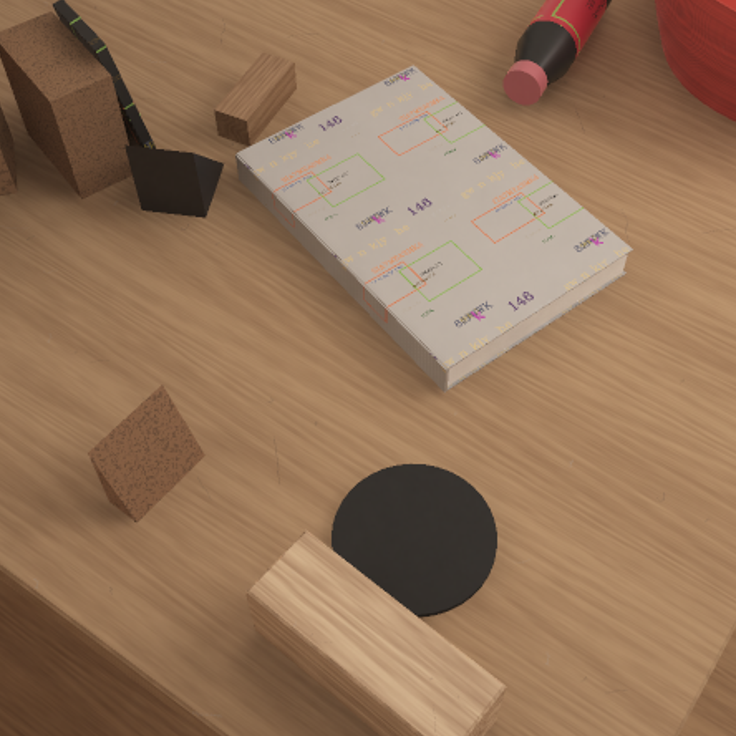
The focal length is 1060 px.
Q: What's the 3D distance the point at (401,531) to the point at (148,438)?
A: 15 cm.
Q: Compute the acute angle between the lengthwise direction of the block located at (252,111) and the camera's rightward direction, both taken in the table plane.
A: 64 deg.
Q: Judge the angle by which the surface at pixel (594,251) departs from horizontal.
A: 0 deg.
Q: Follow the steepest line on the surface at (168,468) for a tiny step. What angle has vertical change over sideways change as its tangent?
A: 68 deg.
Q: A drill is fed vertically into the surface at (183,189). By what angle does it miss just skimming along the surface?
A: 0 deg.
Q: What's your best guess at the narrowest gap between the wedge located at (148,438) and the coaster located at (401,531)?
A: 9 cm.
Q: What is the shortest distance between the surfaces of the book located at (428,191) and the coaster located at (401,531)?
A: 5 cm.
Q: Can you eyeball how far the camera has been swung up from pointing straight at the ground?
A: 35 deg.
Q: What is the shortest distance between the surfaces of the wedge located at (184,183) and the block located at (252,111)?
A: 2 cm.
